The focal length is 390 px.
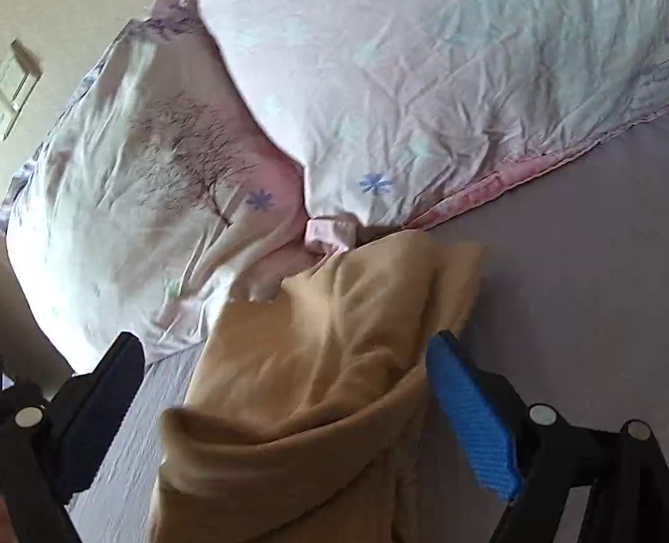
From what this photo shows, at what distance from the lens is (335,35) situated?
0.23 m

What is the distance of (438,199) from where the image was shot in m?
0.32

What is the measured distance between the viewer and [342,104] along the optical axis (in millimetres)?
259

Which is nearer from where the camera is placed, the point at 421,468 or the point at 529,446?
the point at 529,446

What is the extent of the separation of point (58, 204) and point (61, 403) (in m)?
0.40

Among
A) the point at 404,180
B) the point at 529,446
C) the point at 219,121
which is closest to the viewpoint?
the point at 529,446

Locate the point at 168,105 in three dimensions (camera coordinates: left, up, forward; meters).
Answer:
(0.153, 0.155, 0.314)

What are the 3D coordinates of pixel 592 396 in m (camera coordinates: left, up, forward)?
(-0.129, -0.064, 0.153)

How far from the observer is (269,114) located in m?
0.30

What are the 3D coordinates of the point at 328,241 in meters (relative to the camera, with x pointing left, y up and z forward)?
(0.006, 0.026, 0.347)

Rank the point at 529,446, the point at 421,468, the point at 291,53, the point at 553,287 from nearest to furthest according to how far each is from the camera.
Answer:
the point at 529,446
the point at 421,468
the point at 553,287
the point at 291,53

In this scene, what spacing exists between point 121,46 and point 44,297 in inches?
14.99

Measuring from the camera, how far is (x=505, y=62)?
0.21m

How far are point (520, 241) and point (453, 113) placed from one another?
0.10m

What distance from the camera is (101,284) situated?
1.277 ft

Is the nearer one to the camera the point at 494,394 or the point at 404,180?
the point at 494,394

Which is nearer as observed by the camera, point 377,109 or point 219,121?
point 377,109

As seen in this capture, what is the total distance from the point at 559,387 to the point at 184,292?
1.147 feet

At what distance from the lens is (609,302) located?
0.18 metres

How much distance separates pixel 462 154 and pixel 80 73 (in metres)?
0.50

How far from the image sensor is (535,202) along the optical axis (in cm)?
27.1

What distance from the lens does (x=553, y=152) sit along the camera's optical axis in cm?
26.7

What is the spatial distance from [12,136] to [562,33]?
0.76 m
